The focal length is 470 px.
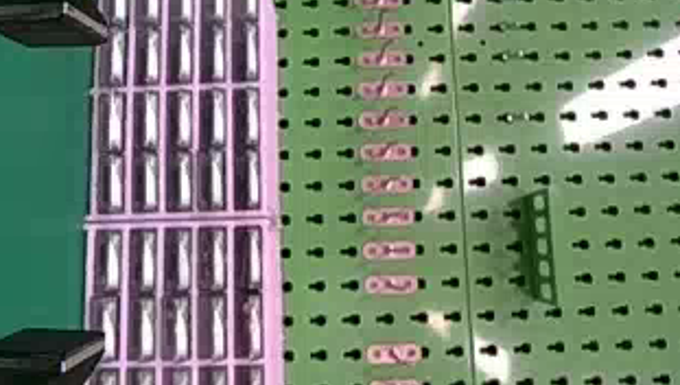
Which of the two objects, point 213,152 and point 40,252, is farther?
point 213,152

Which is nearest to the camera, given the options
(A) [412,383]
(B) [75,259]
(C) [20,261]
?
(C) [20,261]

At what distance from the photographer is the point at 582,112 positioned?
0.749 metres

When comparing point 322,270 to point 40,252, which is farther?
point 322,270

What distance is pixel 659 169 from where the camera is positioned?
741mm

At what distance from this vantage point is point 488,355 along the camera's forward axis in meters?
0.698

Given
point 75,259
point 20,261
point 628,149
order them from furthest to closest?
point 628,149 → point 75,259 → point 20,261

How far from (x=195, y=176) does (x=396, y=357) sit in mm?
387

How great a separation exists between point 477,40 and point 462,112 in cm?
12.3

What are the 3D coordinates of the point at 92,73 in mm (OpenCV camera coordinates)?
(-313, -151, 582)

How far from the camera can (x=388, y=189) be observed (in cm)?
72.6

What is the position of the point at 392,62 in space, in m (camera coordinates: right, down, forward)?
(0.082, -0.206, 0.750)

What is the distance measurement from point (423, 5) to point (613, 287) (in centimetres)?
52.4

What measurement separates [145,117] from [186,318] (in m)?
0.251

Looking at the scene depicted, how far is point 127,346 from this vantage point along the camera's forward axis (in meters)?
0.540

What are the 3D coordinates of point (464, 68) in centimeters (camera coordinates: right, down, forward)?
(19.6, -19.6, 75.3)

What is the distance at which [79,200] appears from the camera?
0.551 m

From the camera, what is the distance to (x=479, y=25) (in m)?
0.762

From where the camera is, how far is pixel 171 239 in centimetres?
55.9

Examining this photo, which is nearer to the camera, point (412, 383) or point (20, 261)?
point (20, 261)

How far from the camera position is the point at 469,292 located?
0.709m

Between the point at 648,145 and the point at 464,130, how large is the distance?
286mm

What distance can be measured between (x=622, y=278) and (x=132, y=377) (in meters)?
0.700
